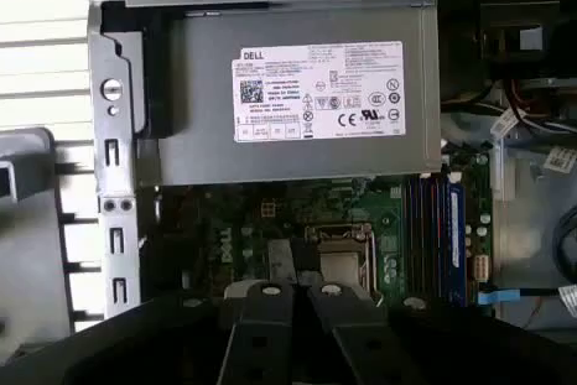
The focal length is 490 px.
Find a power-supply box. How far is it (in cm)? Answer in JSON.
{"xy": [290, 95], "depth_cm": 22.3}
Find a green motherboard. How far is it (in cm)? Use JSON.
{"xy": [284, 218], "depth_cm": 37.0}
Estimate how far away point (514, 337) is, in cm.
9.7
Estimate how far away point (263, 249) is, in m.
0.364
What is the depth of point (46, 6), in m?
0.371
